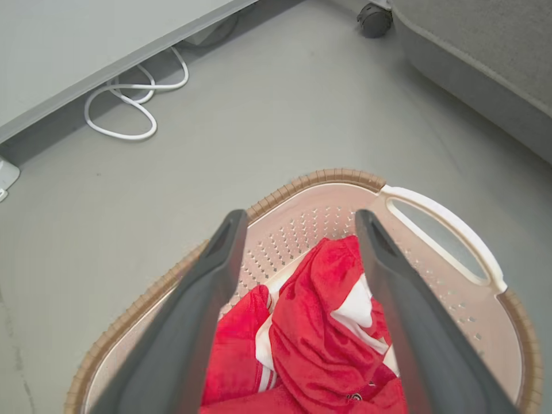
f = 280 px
Find any clothing and give the pixel. Return JSON. Answer: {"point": [316, 321]}
The surface at (381, 99) farther than the surface at (420, 329) by? [cm] Round it. Return JSON. Answer: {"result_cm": 41}
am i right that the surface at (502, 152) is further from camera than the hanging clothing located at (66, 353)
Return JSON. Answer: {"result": null}
Tell me how far into the scene the surface at (356, 103) sits, measured from the camera. [cm] Round it. Return JSON. Answer: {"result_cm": 47}
